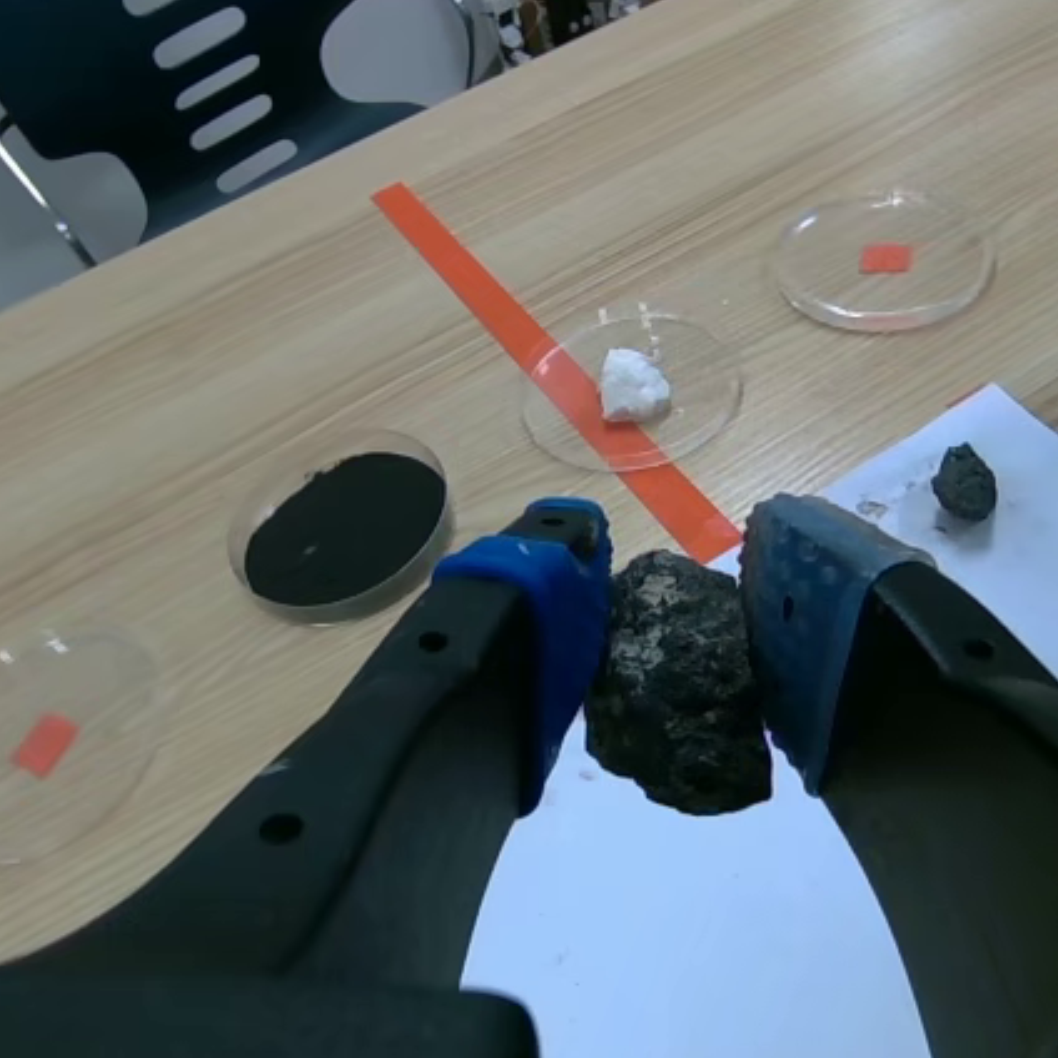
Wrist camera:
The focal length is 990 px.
- How wide is the dark grey mineral chunk at (669, 707), so I know how far to open the claw in centimetres? Round it. Return JSON.
- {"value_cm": 2}
